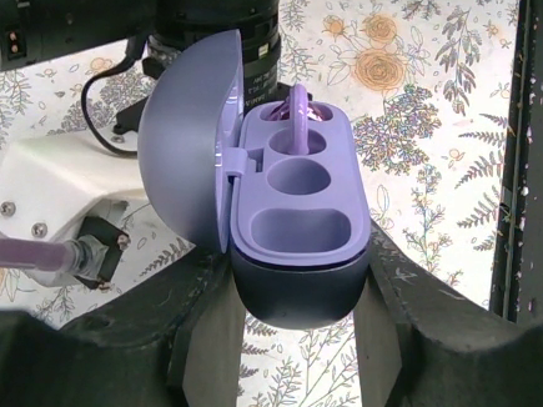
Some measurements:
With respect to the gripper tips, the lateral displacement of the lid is 20 mm to the left.
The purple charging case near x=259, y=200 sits 46 mm from the gripper's fingertips.
